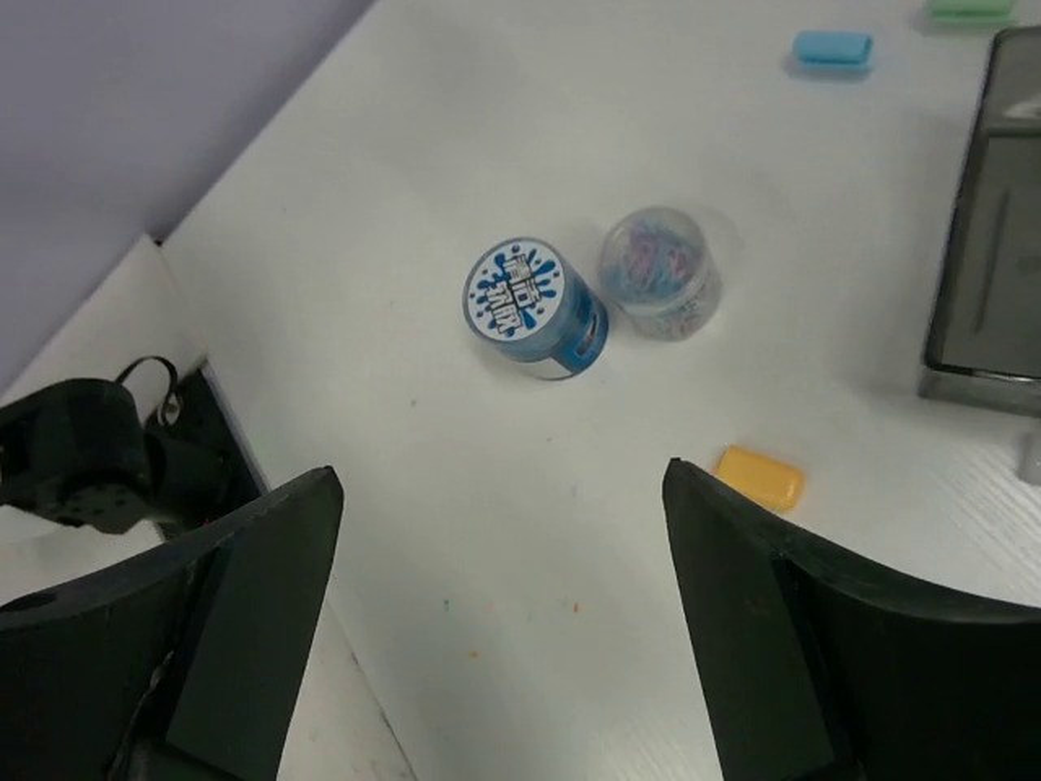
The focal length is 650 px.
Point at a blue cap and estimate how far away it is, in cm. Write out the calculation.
Pixel: (822, 49)
Edges: (792, 48), (870, 53)
Size in the image = sqrt((870 - 792)^2 + (53 - 48)^2) = 78 px
Real size ≈ 4.2 cm
Depth = focal length * real size / size in the image = 650 * 4.2 / 78 = 35.0 cm
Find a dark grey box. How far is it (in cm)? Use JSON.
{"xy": [984, 332], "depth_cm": 26.4}
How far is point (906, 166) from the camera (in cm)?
34.7
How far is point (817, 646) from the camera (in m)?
0.07
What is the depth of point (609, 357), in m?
0.39
